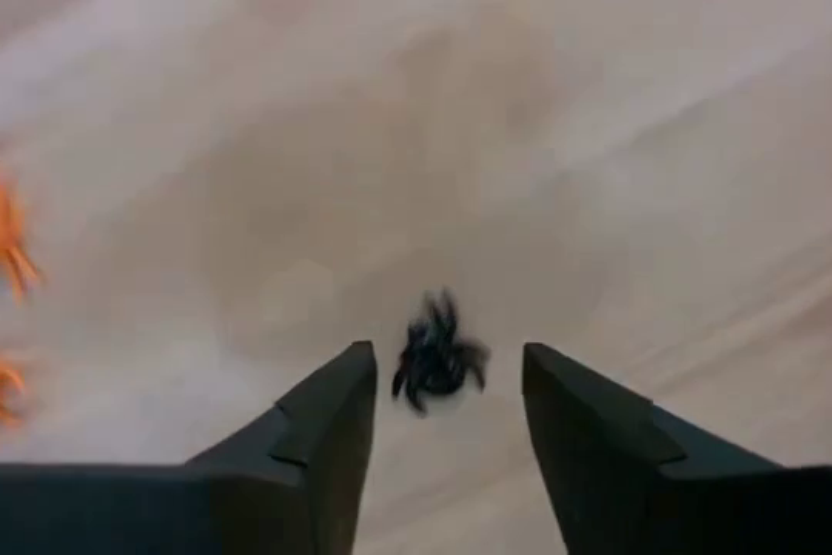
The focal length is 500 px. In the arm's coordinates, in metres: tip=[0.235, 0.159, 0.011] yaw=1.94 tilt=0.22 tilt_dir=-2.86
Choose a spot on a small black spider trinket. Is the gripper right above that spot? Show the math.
Small black spider trinket: at (436, 367)
Going straight down, the gripper lands at: (448, 345)
Gap right in the picture ≈ -0.003 m
Gap up in the picture ≈ -0.006 m
Picture right, in the arm's axes = (cos(yaw), sin(yaw)) = (cos(1.94), sin(1.94)) = (-0.361, 0.933)
Picture up, in the arm's axes = (-sin(yaw), cos(yaw)) = (-0.933, -0.361)
Move = gap right × picture right + gap up × picture up = -0.003 × (-0.361, 0.933) + (-0.006) × (-0.933, -0.361) = (0.007, -0.001) m
New position = tip + move = (0.235, 0.159) + (0.007, -0.001) = (0.242, 0.158) m
Length of the move = √(0.007² + (-0.001)²) = 0.007 m
Lined up (within 0.02 m)? 0.007 < 0.02, so yes
